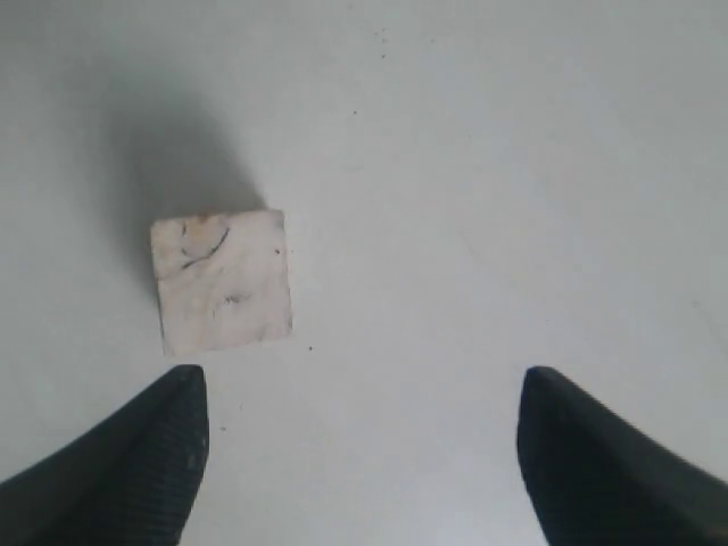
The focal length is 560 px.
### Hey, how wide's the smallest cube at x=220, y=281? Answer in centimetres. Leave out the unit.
3.8

